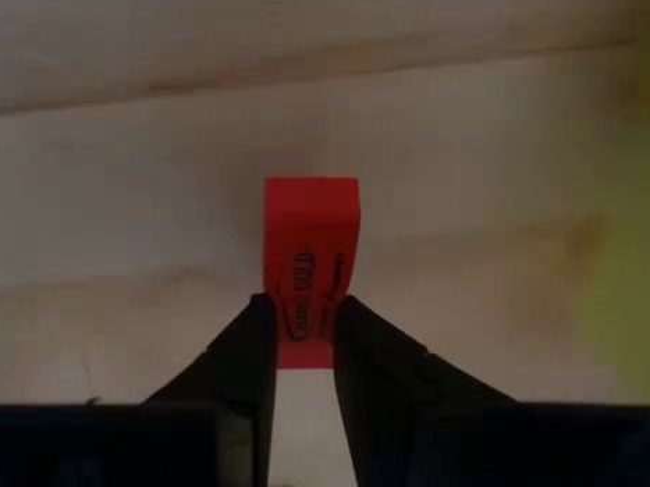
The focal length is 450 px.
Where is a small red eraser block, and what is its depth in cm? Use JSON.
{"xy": [312, 263], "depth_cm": 9.2}
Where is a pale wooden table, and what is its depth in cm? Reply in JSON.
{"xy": [24, 194], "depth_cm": 10.4}
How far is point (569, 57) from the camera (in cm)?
9.7
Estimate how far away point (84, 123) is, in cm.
9.6
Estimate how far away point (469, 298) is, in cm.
13.6
